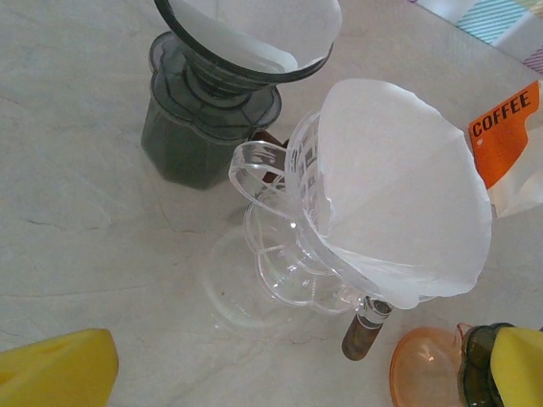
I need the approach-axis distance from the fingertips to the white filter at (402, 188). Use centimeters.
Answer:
~10.5 cm
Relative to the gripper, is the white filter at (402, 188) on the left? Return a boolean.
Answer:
false
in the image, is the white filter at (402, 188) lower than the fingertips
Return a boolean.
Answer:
false
